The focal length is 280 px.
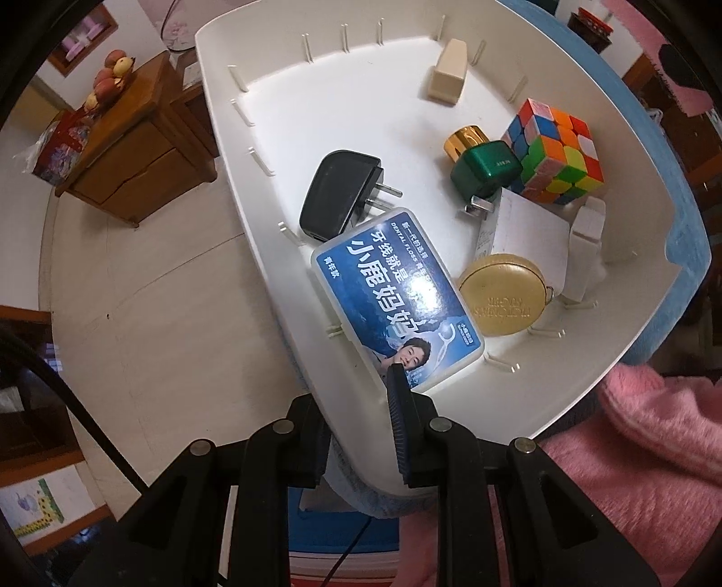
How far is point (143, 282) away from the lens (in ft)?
2.837

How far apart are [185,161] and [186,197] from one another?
7.79 inches

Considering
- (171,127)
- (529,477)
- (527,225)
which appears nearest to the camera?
(529,477)

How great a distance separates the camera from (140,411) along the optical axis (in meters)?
0.804

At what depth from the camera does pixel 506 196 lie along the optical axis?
0.172m

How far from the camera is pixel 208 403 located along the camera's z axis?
82.1cm

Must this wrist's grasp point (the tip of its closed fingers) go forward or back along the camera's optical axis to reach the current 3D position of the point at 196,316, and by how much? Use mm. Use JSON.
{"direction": "forward", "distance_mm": 726}

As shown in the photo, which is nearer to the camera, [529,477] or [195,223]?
[529,477]

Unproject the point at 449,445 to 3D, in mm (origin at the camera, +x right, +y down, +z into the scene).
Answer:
(23, 39, 66)

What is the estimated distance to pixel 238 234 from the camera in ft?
2.960

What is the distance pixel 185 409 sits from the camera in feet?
2.675

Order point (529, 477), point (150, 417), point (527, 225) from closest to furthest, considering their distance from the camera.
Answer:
point (529, 477) < point (527, 225) < point (150, 417)

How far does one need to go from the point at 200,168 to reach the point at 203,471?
1.128 metres

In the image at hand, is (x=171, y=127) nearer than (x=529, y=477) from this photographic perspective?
No

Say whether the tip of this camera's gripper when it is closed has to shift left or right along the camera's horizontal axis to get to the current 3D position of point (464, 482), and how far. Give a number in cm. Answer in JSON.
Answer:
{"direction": "right", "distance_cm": 2.4}

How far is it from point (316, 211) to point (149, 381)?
110.6 centimetres

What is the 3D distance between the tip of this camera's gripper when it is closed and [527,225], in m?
0.154

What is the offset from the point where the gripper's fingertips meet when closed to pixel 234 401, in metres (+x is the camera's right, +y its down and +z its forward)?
(-0.435, 0.304, 0.694)

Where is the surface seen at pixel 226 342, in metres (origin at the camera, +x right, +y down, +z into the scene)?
(-0.460, 0.138, 0.847)

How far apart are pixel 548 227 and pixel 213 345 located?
960 mm

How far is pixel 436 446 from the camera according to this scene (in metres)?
0.070

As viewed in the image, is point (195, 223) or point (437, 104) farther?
point (195, 223)

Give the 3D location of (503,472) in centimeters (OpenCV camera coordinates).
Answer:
(4.0, 4.8, 6.0)

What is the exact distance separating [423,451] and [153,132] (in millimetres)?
968

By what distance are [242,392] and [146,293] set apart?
56.9 cm

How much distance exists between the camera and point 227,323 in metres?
0.855

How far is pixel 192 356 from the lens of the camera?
84.0 cm
